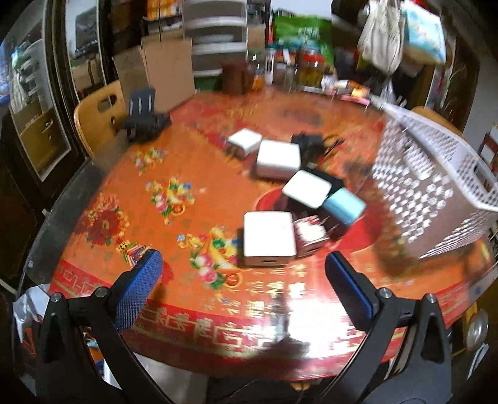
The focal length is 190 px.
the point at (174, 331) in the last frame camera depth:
14 cm
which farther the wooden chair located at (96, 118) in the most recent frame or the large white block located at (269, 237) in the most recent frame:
The wooden chair
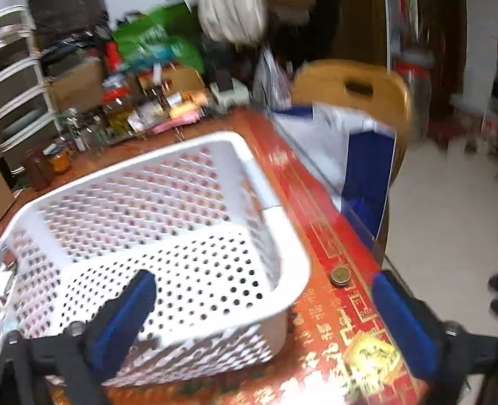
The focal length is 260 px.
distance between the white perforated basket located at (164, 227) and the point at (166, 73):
99 cm
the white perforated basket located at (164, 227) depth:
33 cm
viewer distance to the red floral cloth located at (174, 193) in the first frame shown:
26 cm
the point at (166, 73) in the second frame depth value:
106 cm
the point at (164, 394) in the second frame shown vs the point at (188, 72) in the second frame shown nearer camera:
The point at (164, 394) in the second frame shown
